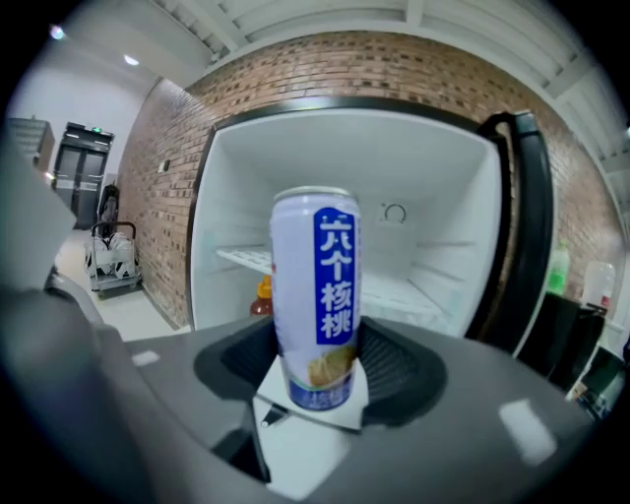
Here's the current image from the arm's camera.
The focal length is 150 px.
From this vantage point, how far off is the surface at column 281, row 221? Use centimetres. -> It's 7.0 centimetres away.
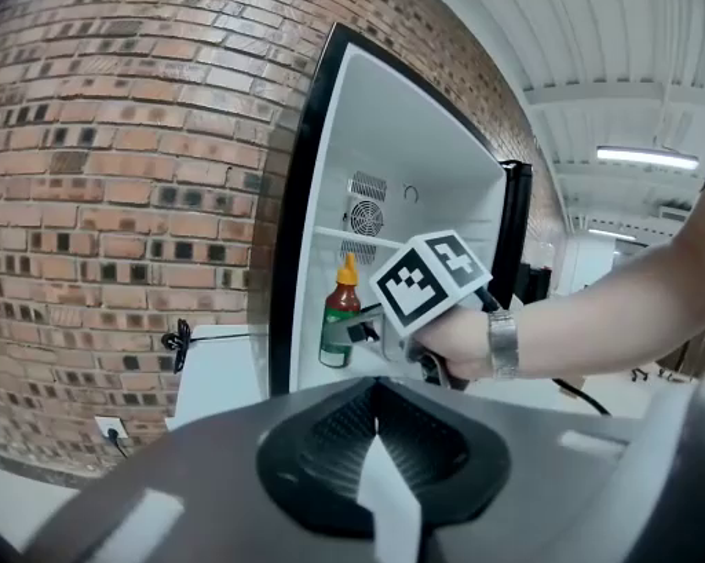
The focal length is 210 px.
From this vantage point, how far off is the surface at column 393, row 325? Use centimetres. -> It's 20.1 centimetres away.
